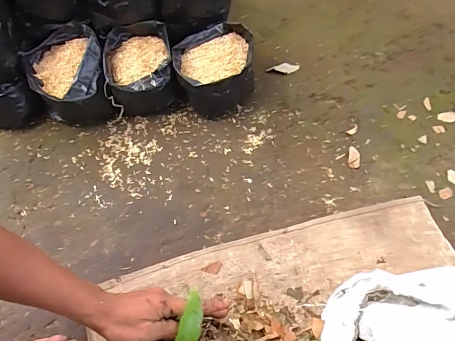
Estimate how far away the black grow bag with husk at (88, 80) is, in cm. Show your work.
Endpoints: (61, 26), (90, 125)
Real span ≈ 21.3 cm
Span in the image = √((90 - 61)² + (125 - 26)²) = 103 px
Focal length ≈ 370 px
Distance = focal length × real span / span in the image = 370 × 21.3 / 103 = 76.5 cm
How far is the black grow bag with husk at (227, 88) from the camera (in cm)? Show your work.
Endpoints: (216, 24), (216, 119)
Real span ≈ 19.8 cm
Span in the image = 119 - 24 = 95 px
Distance = focal length × real span / span in the image = 370 × 19.8 / 95 = 77.1 cm
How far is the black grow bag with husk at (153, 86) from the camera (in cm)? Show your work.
Endpoints: (128, 25), (149, 116)
Real span ≈ 19.5 cm
Span in the image = √((149 - 128)² + (116 - 25)²) = 93 px
Distance = focal length × real span / span in the image = 370 × 19.5 / 93 = 77.6 cm
